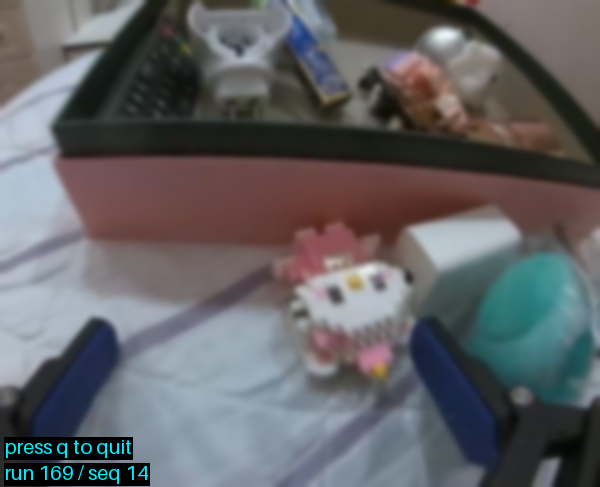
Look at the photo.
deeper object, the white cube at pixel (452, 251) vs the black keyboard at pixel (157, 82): the black keyboard
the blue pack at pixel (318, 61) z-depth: 18.1 cm
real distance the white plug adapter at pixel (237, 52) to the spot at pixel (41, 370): 17.1 cm
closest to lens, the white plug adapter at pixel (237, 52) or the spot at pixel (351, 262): the spot at pixel (351, 262)
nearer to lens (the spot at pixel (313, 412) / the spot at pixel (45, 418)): the spot at pixel (45, 418)
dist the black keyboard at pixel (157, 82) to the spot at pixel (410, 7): 24.6 cm
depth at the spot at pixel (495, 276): 13.3 cm
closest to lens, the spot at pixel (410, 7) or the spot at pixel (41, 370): the spot at pixel (41, 370)
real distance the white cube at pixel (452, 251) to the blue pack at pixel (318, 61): 13.2 cm
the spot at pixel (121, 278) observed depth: 12.3 cm
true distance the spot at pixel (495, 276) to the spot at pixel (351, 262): 6.6 cm
